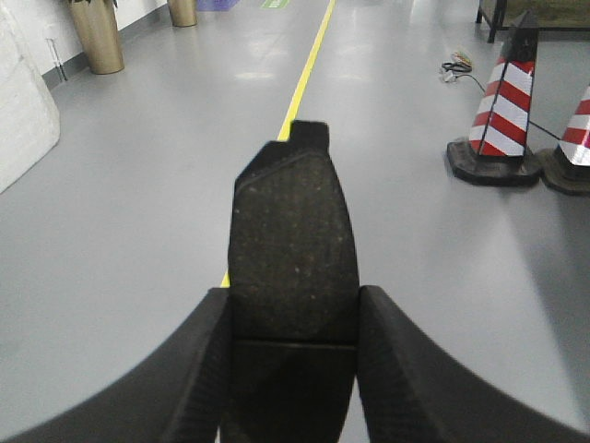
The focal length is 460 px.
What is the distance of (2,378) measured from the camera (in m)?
1.285

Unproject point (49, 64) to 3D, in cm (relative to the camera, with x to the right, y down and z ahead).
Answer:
(-164.9, -96.9, 308.1)

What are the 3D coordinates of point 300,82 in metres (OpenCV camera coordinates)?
(0.040, -0.856, 3.108)

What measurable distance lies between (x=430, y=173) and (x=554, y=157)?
56.7cm

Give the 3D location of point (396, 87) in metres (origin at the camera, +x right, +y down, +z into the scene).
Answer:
(0.673, -0.791, 2.987)

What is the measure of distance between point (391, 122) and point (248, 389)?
8.432ft

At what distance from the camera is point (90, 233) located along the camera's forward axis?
1.821m

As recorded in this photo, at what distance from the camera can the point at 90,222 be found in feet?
6.165

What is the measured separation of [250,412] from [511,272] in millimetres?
1648

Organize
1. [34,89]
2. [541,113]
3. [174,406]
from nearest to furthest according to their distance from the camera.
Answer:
[174,406]
[34,89]
[541,113]

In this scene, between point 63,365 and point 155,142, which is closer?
point 63,365

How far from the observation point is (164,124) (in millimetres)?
2651

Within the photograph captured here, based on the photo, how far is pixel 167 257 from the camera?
5.495 feet

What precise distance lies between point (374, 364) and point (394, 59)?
361.4 centimetres

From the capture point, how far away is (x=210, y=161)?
225.8cm

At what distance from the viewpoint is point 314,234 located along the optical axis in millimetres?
121

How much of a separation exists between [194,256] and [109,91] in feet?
6.400

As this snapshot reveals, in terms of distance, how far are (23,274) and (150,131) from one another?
1.164 m

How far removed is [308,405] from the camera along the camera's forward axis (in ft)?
0.393

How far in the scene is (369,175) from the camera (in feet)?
6.925

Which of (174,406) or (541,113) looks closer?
(174,406)

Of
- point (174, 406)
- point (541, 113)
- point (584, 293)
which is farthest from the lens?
point (541, 113)

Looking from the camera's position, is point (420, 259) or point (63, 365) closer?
point (63, 365)
